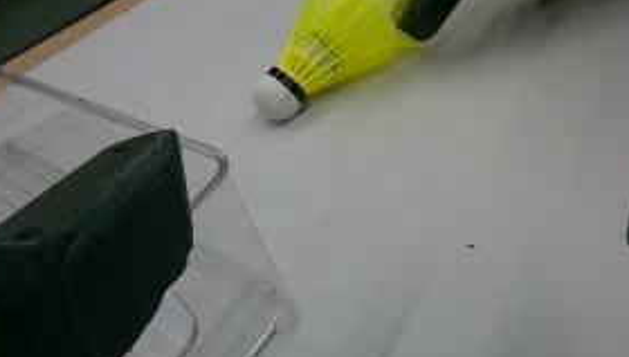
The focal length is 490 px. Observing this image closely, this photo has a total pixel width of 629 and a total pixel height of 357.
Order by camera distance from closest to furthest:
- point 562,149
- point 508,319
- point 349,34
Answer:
point 508,319 → point 562,149 → point 349,34

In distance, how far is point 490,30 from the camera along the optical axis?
0.304m

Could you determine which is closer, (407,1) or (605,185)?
(605,185)

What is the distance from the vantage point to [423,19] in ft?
0.919

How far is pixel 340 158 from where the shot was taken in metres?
0.252

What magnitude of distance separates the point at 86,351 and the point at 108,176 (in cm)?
2.5

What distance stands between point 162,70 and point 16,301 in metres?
0.325

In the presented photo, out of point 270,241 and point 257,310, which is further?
point 270,241

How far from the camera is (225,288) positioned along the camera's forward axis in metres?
0.188

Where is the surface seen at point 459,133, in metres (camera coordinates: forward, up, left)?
(0.243, 0.023, -0.074)

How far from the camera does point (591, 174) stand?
20.2cm

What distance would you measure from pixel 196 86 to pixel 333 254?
183 mm

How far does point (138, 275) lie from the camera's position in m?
0.081

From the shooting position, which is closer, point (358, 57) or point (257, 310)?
point (257, 310)

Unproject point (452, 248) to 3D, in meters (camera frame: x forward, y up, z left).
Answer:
(0.196, -0.029, -0.057)

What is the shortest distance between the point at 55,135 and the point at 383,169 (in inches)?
6.18

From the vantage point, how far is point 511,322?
0.547 feet

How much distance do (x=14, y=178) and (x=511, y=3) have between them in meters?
0.334

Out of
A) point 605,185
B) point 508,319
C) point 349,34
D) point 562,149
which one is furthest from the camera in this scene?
point 349,34

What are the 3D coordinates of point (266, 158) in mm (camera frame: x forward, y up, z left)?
(267, 11, 25)

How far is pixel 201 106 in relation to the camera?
12.68 inches

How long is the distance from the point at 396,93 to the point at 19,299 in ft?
0.784

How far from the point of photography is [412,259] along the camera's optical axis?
0.197m
